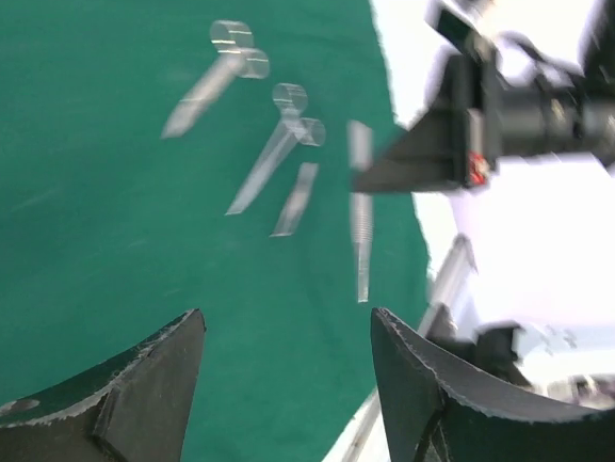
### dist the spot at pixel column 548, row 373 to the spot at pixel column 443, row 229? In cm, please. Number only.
32.8

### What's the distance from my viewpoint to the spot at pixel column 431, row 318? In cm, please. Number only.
67.0

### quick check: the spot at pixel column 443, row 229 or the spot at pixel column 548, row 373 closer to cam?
spot at pixel column 548, row 373

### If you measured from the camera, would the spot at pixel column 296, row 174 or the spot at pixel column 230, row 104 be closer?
spot at pixel column 230, row 104

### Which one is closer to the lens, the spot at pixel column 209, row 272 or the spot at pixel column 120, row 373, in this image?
spot at pixel column 120, row 373

